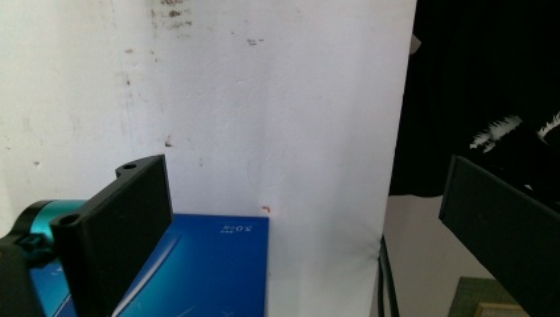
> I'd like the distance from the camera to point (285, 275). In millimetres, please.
378 mm
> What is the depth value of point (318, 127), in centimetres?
32.0 cm
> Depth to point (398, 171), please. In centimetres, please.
42.1 cm
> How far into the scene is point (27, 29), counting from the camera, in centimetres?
28.3 cm
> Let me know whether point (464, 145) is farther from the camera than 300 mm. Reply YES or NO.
YES
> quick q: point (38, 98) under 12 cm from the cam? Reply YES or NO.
NO
